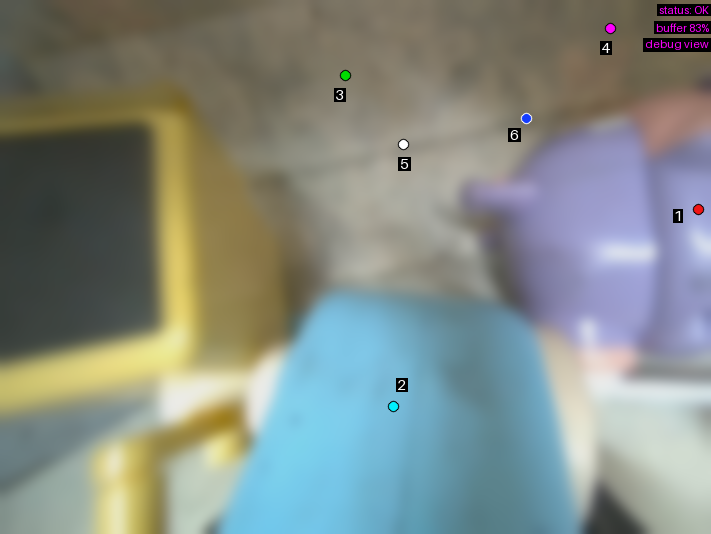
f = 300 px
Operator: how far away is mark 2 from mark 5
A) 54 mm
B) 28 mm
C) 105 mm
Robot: C
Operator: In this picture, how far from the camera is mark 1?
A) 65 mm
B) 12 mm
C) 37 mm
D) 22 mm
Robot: A
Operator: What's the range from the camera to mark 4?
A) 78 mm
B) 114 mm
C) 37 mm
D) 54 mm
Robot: B
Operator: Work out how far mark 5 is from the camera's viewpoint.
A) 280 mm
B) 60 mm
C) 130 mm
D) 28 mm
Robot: C
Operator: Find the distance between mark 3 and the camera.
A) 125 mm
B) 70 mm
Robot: A
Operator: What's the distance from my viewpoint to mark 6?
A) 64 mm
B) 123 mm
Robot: B
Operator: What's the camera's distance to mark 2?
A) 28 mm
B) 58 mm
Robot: B
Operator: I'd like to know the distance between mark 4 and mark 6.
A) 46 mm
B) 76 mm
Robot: A
